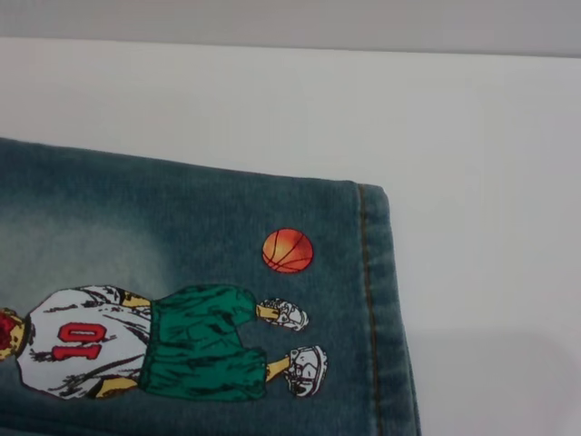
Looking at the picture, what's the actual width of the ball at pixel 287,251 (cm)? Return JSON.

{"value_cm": 2.7}

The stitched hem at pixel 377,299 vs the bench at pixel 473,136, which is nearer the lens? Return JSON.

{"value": "stitched hem"}

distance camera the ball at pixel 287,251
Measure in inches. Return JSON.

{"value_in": 11.5}

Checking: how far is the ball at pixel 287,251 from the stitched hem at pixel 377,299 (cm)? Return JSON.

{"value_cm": 5.3}

